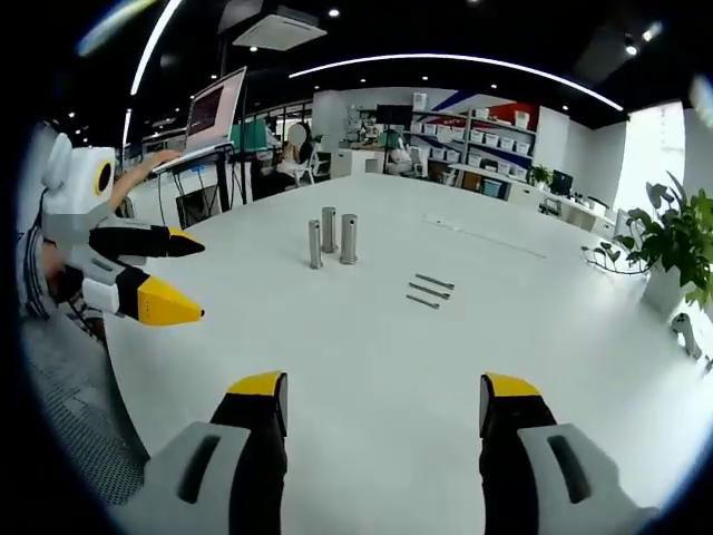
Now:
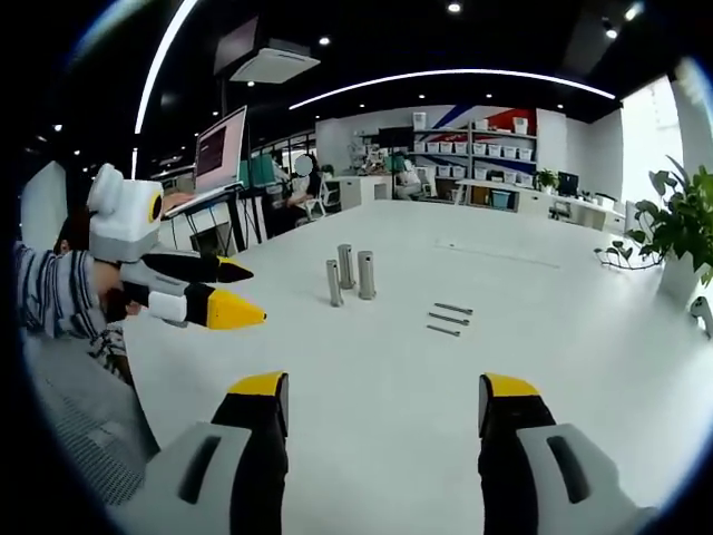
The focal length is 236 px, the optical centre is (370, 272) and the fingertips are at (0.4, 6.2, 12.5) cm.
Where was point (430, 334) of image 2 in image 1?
[410, 305]
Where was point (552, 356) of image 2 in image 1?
[533, 342]
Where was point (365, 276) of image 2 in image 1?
[348, 240]
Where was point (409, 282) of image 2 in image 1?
[392, 251]
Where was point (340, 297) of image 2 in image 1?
[320, 259]
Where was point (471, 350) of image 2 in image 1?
[452, 325]
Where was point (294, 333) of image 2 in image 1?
[270, 294]
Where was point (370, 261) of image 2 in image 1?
[354, 224]
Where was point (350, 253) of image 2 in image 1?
[334, 216]
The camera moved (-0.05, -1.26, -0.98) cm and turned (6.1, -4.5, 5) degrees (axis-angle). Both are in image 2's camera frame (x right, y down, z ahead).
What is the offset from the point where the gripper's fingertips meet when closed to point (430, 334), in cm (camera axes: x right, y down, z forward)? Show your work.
In image 1: (410, 305)
Lens distortion: small
Without the rotation = (410, 305) rotated by (-6.1, 4.5, -5) degrees = (434, 327)
Shift in y = 327 - 334 = -7 px, too small to triangulate
Estimated depth ≈ 25.2 cm
Right of the camera ≈ 6.7 cm
Down from the camera ≈ 6.9 cm
Offset = (right, down, depth) - fingertips = (6.7, 6.9, 25.2) - (0.4, 6.2, 12.5) = (6.3, 0.7, 12.7) cm
If I closed now, would that point be between the fingertips? no
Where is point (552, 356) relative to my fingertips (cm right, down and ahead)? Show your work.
In image 1: (533, 342)
Lens distortion: too large to triangulate
Estimated depth ≈ 19.1 cm
Right of the camera ≈ 20.1 cm
Down from the camera ≈ 9.3 cm
Offset = (right, down, depth) - fingertips = (20.1, 9.3, 19.1) - (0.4, 6.2, 12.5) = (19.7, 3.1, 6.6) cm
If I closed now, would that point be between the fingertips? no
